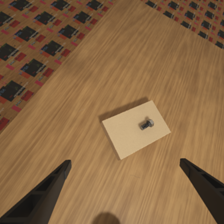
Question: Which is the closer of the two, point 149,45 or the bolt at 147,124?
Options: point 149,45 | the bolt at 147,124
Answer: the bolt at 147,124

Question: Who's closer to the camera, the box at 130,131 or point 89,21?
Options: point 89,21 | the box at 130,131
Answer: the box at 130,131

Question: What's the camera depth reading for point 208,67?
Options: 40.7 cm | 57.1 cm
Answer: 57.1 cm

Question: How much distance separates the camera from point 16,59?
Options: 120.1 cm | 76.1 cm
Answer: 120.1 cm

